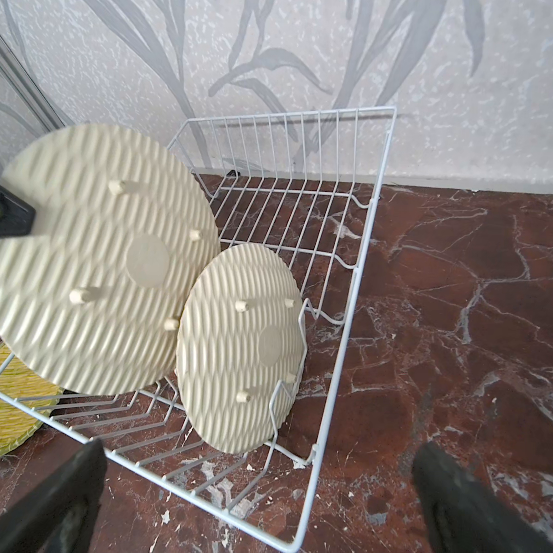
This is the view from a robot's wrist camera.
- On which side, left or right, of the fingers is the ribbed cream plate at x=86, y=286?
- Left
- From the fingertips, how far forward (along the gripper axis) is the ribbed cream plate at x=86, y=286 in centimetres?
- Approximately 10.6 cm
